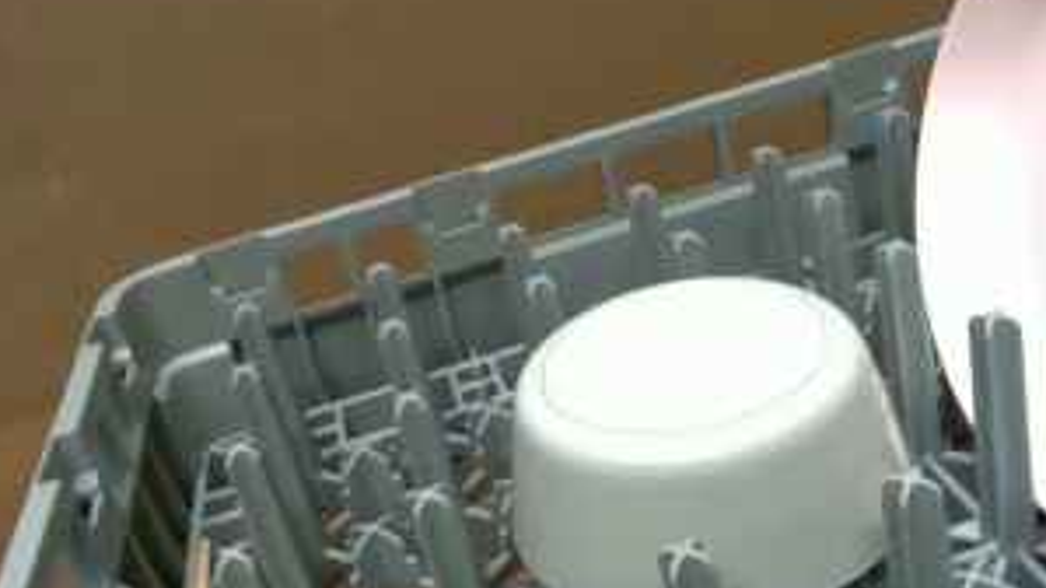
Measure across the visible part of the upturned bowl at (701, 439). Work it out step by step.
Real size ≈ 10.3 cm
Edges: (512, 453), (904, 453)
Size in the image = 904 − 512 = 392 px
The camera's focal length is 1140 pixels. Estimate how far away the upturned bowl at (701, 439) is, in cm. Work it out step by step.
Distance = focal length × real size ÷ size in the image = 1140 × 10.3 ÷ 392 = 30.0 cm
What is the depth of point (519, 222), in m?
0.521
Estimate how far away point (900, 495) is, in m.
0.249
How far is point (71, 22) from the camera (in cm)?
55.1
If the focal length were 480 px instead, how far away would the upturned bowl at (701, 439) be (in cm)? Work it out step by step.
Distance = focal length × real size ÷ size in the image = 480 × 10.3 ÷ 392 = 12.6 cm
